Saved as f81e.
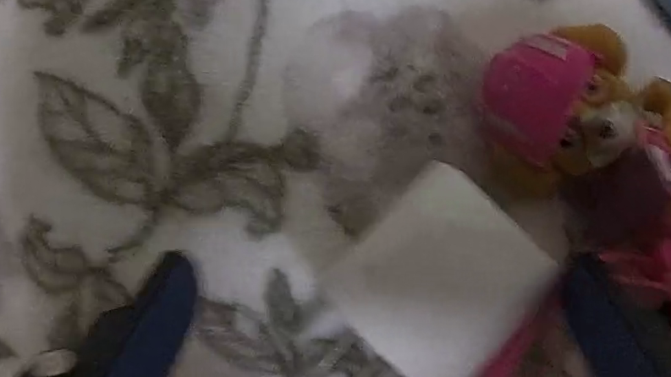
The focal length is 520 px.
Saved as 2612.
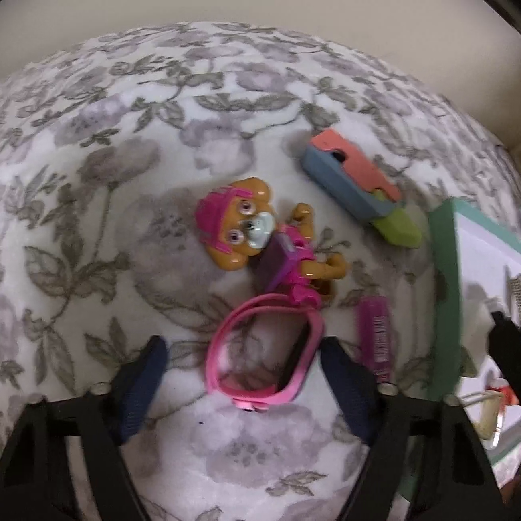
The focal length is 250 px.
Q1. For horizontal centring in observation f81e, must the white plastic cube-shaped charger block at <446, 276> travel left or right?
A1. left

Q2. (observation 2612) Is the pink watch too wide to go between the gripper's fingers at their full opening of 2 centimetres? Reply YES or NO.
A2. YES

